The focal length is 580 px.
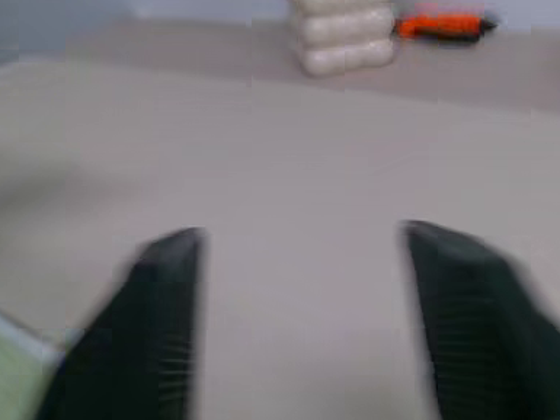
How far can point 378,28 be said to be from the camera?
52.5 cm

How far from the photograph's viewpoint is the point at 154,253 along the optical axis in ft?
0.285

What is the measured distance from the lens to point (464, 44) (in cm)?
56.7

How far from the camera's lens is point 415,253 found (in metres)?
0.101

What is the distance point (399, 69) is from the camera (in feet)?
1.746

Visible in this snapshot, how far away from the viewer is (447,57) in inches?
21.46

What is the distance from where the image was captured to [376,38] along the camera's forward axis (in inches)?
20.86
